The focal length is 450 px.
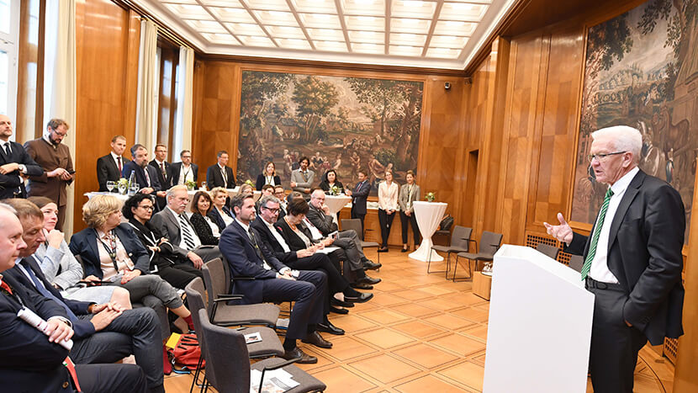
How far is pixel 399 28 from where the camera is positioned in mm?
9461

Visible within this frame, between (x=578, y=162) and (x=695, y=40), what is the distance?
2.76 meters

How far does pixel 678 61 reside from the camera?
4969 millimetres

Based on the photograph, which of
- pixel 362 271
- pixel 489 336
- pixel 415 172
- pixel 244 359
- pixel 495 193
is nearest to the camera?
pixel 244 359

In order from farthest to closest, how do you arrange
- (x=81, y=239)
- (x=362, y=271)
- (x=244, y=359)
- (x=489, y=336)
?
(x=362, y=271) → (x=81, y=239) → (x=489, y=336) → (x=244, y=359)

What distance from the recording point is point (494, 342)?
104 inches

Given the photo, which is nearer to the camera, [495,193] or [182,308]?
[182,308]

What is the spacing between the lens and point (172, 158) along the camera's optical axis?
11188 mm

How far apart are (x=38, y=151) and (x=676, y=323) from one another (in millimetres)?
6471

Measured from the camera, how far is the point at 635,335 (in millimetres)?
2338

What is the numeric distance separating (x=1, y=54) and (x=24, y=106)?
738 millimetres

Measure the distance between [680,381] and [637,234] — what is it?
116 centimetres

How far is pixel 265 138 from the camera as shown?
39.6 feet

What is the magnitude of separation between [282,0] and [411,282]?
568 centimetres

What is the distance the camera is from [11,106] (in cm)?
638

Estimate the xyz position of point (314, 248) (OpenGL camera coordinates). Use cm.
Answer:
(-40, -60, -518)

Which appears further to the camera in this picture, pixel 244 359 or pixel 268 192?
pixel 268 192

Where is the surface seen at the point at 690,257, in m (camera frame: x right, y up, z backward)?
(2.14, -0.38, -2.79)

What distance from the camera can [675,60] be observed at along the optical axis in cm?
502

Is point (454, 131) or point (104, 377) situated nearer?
point (104, 377)

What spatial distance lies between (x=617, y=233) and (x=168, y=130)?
1057cm

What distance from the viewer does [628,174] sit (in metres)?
2.48

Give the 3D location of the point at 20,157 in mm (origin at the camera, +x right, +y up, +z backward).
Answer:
(-3664, 432, -4980)
